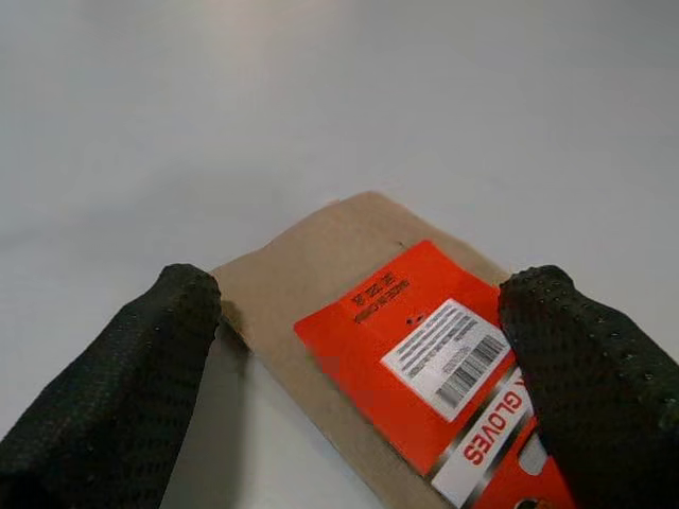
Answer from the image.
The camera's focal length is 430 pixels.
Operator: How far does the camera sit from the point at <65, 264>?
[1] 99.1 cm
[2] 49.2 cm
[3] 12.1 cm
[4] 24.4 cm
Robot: 3
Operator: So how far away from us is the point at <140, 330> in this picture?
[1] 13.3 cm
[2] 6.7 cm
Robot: 2
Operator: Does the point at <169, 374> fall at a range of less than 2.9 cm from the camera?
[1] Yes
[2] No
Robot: 2
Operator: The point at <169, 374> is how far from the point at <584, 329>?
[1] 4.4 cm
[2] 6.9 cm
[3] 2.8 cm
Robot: 2
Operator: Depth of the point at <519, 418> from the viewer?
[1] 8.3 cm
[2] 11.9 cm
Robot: 1
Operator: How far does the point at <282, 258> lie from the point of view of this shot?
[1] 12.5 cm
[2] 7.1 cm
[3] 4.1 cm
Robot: 1
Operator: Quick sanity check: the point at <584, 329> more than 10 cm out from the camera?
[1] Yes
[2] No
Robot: 2
